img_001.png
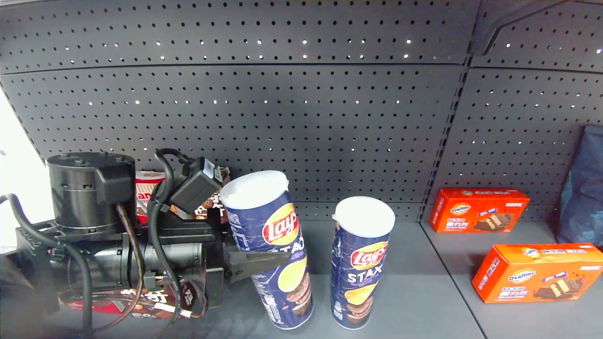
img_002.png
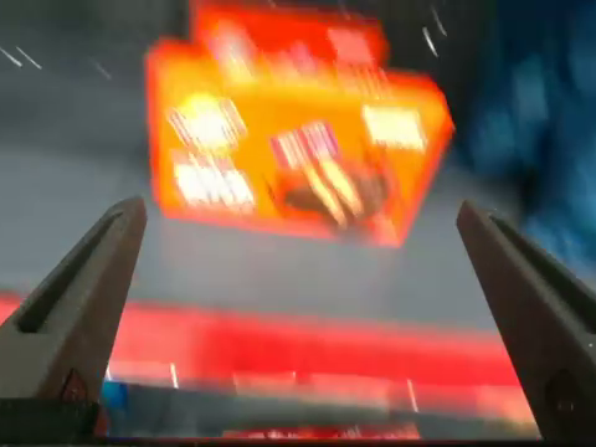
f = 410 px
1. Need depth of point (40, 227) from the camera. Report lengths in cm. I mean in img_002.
25.3
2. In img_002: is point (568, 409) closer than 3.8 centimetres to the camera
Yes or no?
No
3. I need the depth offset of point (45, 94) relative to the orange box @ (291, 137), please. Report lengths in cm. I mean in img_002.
12.2
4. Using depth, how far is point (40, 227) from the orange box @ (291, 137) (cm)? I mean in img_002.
17.2
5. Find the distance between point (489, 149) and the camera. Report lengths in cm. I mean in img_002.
37.7
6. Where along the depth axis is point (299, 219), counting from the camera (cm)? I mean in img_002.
28.3
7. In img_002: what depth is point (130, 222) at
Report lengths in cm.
10.6
